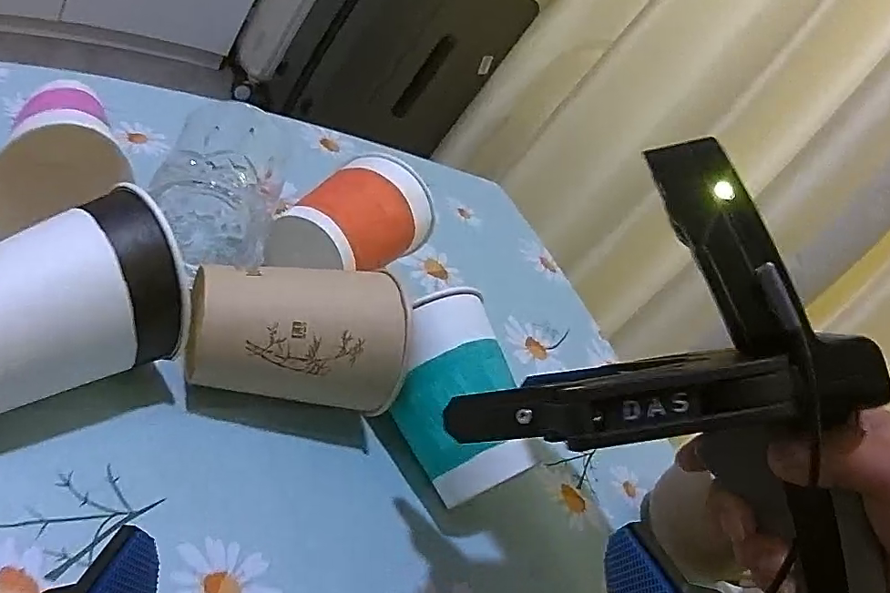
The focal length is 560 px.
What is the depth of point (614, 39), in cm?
94.4
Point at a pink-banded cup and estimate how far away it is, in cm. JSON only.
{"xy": [60, 153], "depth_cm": 19.6}
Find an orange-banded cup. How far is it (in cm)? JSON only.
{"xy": [361, 217], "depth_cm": 29.6}
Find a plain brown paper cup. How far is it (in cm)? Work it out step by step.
Location: (297, 340)
Endpoints: (290, 400), (306, 268)
Span in pixels = √((306 − 290)² + (400 − 268)²) = 133 px
True span ≈ 5.7 cm
Distance = focal length × true span / span in pixels = 560 × 5.7 / 133 = 24.0 cm
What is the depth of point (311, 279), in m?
0.23
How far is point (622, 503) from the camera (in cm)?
36.6
